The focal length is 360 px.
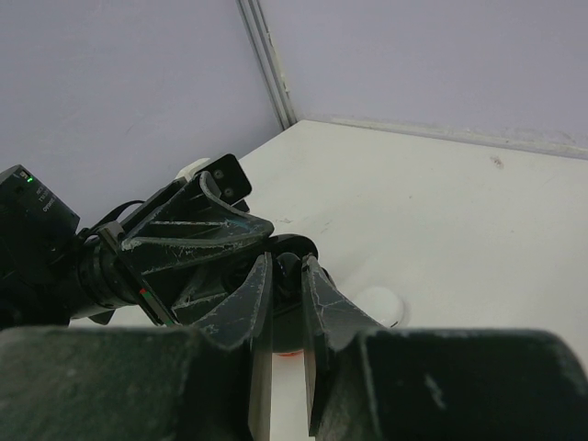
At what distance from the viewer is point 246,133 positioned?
2.602 ft

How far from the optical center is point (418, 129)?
1.904ft

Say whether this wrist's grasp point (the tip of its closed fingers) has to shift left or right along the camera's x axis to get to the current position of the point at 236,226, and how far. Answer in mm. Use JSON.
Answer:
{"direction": "left", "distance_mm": 28}

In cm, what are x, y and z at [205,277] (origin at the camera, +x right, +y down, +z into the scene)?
(-4.8, 3.0, 19.3)

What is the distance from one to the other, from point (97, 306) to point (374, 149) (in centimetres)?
47.8

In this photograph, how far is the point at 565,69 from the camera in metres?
0.384

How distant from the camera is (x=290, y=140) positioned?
0.735 meters

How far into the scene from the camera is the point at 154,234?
198 mm

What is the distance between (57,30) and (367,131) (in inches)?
20.60

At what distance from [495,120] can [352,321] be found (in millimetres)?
496

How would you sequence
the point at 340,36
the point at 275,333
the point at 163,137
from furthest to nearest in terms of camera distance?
the point at 163,137 → the point at 340,36 → the point at 275,333

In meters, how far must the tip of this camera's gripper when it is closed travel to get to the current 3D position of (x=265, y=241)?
0.025

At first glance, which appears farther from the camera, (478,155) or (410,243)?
(478,155)

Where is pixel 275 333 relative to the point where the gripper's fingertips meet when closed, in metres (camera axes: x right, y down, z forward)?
(-0.006, 0.032, 0.007)

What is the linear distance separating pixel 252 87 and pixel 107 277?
2.048 ft

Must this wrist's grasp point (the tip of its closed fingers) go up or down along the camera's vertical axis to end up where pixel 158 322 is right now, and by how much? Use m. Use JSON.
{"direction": "down", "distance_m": 0.042}

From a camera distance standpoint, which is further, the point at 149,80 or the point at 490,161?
the point at 149,80

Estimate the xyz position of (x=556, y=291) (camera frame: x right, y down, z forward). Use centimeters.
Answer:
(22.5, 6.0, 30.4)

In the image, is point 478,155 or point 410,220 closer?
point 410,220

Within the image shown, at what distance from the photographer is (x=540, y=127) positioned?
438mm

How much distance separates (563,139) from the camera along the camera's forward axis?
0.427 metres

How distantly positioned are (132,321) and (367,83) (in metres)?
0.512

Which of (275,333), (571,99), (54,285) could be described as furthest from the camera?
(571,99)

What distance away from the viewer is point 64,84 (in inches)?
22.39

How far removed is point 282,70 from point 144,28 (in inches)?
10.83

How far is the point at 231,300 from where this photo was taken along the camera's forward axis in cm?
9.6

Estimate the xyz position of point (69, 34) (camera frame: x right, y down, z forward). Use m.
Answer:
(-0.349, -0.291, 0.552)
